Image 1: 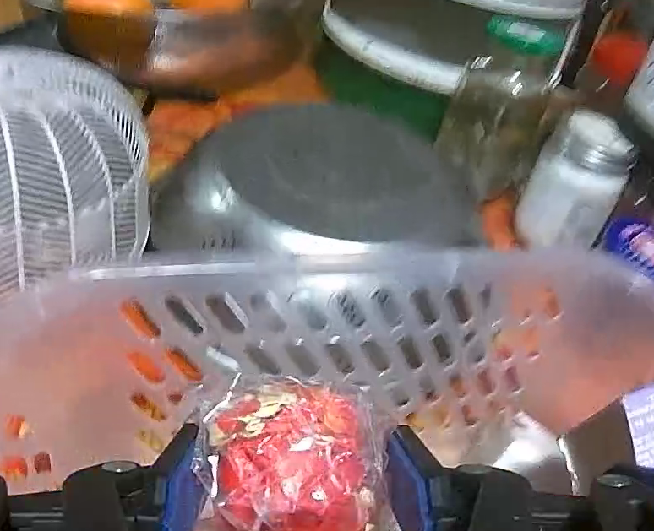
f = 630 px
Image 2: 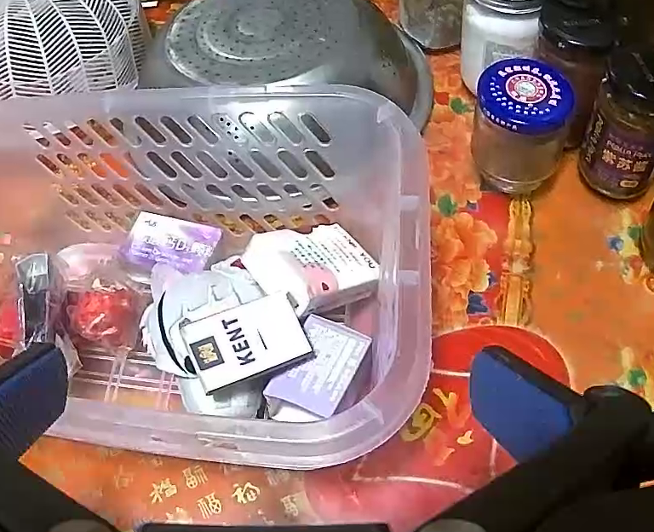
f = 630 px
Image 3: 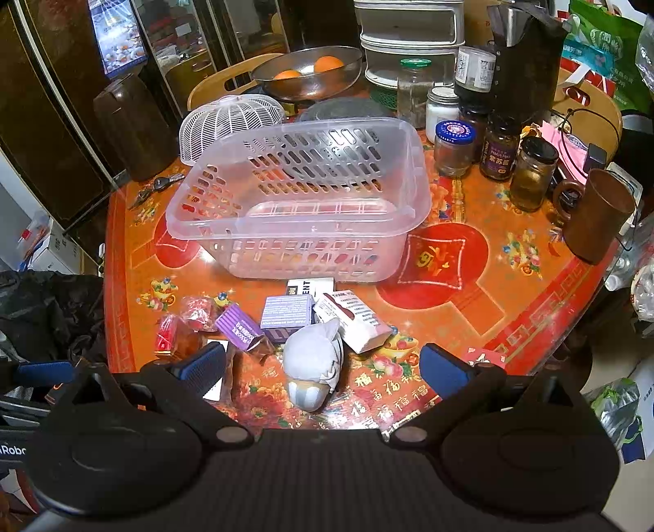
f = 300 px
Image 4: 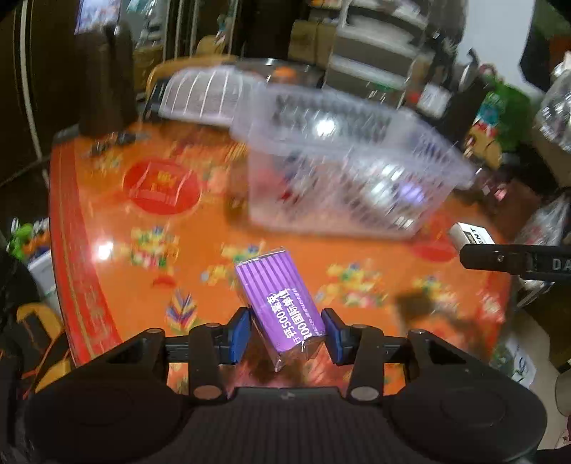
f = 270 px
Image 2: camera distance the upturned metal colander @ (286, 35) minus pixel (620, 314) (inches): 2.5
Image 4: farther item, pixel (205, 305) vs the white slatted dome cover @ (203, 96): white slatted dome cover @ (203, 96)
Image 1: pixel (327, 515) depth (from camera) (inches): 5.0
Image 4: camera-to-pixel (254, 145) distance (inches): 8.3
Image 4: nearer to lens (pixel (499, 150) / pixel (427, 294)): pixel (427, 294)
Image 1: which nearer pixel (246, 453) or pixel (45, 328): pixel (246, 453)
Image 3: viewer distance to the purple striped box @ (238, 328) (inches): 12.4
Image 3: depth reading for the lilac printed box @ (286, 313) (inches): 12.6
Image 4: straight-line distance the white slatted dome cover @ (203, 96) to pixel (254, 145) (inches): 10.0
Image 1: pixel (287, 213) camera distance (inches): 13.7
